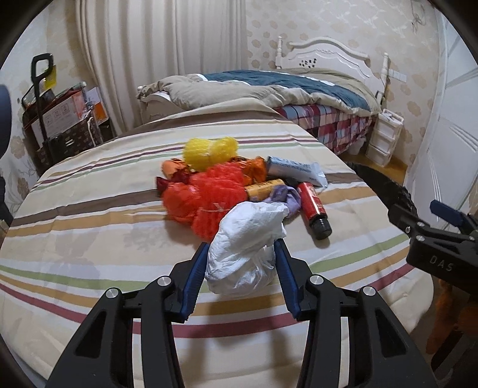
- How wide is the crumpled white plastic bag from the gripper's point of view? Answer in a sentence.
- I'd say 0.036 m.
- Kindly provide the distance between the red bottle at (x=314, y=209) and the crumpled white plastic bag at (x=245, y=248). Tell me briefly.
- Close to 0.115 m.
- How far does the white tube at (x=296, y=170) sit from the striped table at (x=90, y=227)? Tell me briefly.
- About 0.290 m apart.
